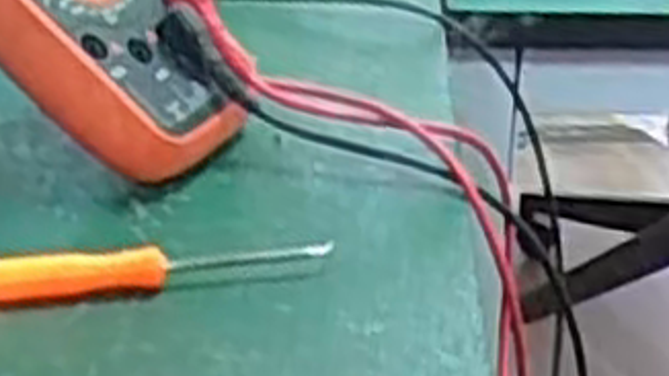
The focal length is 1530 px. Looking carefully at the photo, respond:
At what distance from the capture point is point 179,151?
50.7cm

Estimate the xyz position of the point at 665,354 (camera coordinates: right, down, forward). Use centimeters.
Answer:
(40.8, 20.6, 186.3)

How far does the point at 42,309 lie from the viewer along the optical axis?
442mm

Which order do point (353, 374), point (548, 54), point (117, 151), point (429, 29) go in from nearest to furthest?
point (353, 374) → point (117, 151) → point (429, 29) → point (548, 54)

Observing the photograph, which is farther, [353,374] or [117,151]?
[117,151]

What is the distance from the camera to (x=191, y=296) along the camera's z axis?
44.9cm

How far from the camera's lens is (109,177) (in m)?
0.512

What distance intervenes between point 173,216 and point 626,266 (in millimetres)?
1376

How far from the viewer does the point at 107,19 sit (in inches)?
20.33

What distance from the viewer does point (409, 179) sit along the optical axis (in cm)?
51.6

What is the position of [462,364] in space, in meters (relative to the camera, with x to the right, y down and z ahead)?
(0.035, 0.048, 0.413)

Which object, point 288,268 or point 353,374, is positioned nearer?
point 353,374

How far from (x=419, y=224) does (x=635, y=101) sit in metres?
0.304

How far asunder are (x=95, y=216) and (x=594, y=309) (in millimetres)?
1399

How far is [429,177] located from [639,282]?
1351mm

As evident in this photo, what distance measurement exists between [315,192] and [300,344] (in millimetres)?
98

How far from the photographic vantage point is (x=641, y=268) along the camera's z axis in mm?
1816

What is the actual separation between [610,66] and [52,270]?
36.7cm

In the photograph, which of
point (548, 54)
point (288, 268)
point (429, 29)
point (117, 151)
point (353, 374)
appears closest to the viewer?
point (353, 374)

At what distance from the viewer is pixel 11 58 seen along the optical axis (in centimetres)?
50.5

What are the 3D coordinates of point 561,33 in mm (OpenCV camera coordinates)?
(107, -73, 712)

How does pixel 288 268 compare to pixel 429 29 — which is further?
pixel 429 29

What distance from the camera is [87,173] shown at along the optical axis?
516 millimetres
